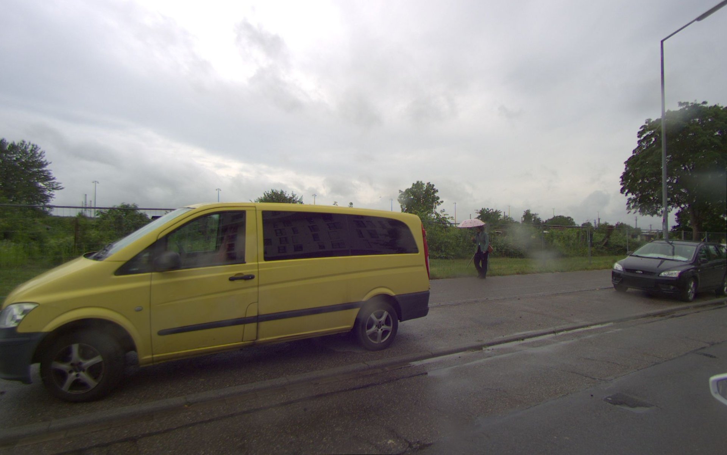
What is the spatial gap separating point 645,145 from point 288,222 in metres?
53.0

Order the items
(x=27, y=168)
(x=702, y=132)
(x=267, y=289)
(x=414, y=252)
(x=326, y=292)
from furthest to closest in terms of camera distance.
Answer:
(x=27, y=168)
(x=702, y=132)
(x=414, y=252)
(x=326, y=292)
(x=267, y=289)

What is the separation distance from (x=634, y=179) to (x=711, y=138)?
7429 mm

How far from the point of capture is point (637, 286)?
979cm

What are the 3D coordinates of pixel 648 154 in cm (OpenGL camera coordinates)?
(3101, 801, -4101)

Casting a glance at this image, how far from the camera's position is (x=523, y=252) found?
2704 cm

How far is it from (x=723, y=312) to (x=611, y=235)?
31.5 m

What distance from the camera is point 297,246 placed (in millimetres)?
4448

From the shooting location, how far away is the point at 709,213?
46.8 metres

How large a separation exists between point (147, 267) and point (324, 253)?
188cm

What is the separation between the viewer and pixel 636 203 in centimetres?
4803

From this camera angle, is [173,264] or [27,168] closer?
[173,264]

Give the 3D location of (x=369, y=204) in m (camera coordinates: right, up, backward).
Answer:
(0.05, 0.34, -5.02)

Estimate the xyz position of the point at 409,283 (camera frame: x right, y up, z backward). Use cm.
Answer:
(63, -74, -534)

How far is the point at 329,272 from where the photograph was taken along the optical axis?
15.2 feet

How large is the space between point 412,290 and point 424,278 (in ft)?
0.98

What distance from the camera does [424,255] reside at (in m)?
5.39

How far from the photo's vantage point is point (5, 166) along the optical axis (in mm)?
49260

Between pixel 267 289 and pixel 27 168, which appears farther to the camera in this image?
pixel 27 168

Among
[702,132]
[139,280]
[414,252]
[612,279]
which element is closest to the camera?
[139,280]

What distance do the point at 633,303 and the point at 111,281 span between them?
10477mm

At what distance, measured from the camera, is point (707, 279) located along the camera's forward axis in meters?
10.4
